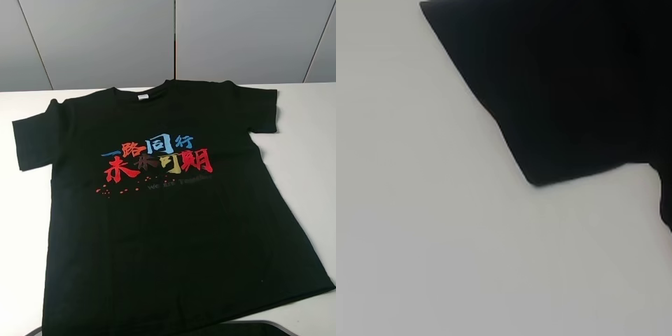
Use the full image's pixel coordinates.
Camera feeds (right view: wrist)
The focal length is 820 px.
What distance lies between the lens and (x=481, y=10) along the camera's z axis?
59.8 cm

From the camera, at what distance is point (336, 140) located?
1.697 ft

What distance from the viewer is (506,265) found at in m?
0.46

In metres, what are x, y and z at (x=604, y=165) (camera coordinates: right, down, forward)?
(0.062, -0.002, 0.509)

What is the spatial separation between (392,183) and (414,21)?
0.15m

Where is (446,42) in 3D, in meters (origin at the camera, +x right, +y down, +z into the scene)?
(-0.040, -0.088, 0.579)

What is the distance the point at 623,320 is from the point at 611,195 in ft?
0.28

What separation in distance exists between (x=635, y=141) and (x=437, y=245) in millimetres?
144

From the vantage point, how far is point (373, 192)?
0.49 m

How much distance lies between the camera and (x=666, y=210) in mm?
489

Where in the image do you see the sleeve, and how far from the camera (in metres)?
[539,63], 0.562 metres

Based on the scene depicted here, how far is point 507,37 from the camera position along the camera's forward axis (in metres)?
0.58

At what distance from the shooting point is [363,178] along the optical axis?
0.50 metres

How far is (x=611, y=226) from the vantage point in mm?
485

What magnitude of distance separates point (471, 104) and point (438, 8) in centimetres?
9.6
